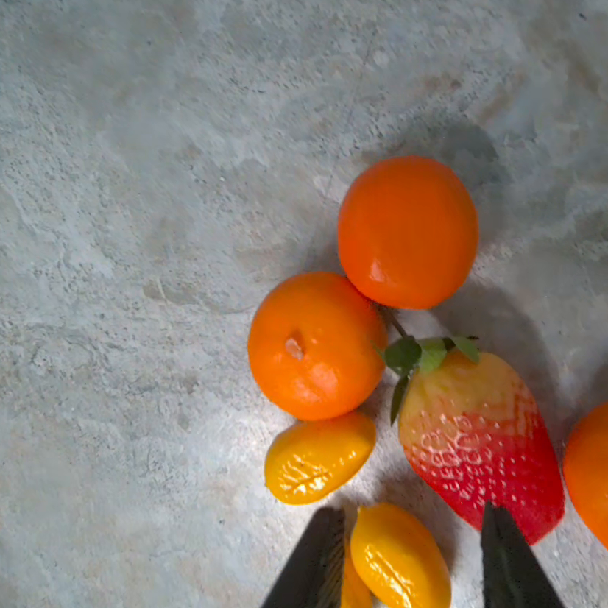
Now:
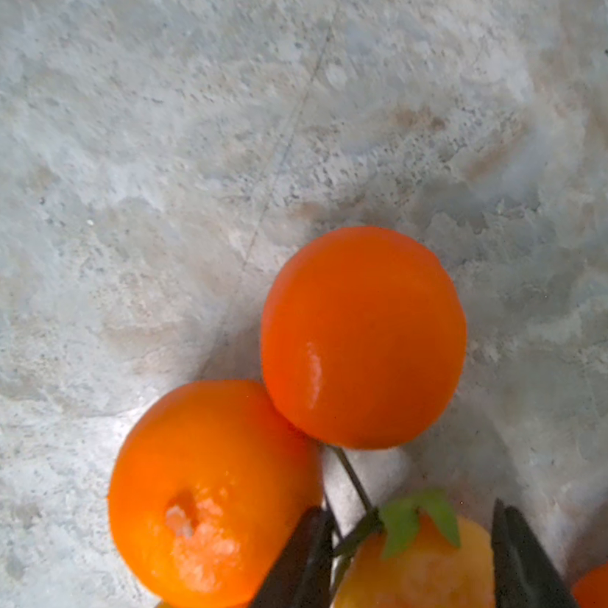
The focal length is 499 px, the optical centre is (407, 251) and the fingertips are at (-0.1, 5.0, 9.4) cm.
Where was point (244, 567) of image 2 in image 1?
[338, 388]
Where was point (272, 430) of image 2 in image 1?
[350, 300]
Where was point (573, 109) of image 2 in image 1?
[556, 61]
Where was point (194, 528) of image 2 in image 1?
[304, 353]
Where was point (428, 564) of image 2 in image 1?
[454, 374]
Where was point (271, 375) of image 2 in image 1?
[346, 257]
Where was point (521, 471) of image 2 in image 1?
[535, 340]
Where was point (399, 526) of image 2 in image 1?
[431, 349]
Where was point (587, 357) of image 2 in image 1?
[581, 249]
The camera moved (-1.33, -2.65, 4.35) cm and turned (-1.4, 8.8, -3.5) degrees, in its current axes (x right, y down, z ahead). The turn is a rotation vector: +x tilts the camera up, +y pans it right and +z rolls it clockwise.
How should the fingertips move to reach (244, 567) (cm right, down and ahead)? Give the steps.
Match in image 1: (338, 388)
Lens distortion: small
Corrected for the turn = (338, 388) rotated by (1.4, -8.8, 3.5) degrees = (250, 373)
Parallax in y = 373 − 567 = -194 px
Pixels from centre = 373 − 251 = 122 px
Depth = (focal length × move down − pixels from centre × move ahead) ÷ parallax = (499 × (-2.65) − 122 × 4.35) ÷ (-194) = (-1322.35 − 530.7) ÷ (-194) = -1853.05 ÷ (-194) = 9.6 cm
Right of the camera ≈ -3.1 cm
Down from the camera ≈ 5.7 cm
Offset = (right, down, depth) − fingertips = (-3.1, 5.7, 9.6) − (-0.1, 5.0, 9.4) = (-3.0, 0.7, 0.2) cm
If I closed now, would that point be between the fingertips? maybe
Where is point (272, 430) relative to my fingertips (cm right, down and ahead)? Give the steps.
Match in image 1: (350, 300)
Lens distortion: small
Corrected for the turn = (350, 300) rotated by (1.4, -8.8, 3.5) degrees = (268, 283)
Parallax in y = 283 − 430 = -147 px
Pixels from centre = 283 − 251 = 32 px
Depth = (focal length × move down − pixels from centre × move ahead) ÷ parallax = (499 × (-2.65) − 32 × 4.35) ÷ (-147) = (-1322.35 − 139.2) ÷ (-147) = -1461.55 ÷ (-147) = 9.9 cm
Right of the camera ≈ -2.7 cm
Down from the camera ≈ 3.4 cm
Offset = (right, down, depth) − fingertips = (-2.7, 3.4, 9.9) − (-0.1, 5.0, 9.4) = (-2.6, -1.6, 0.5) cm
If I closed now, would that point be between the fingertips? maybe
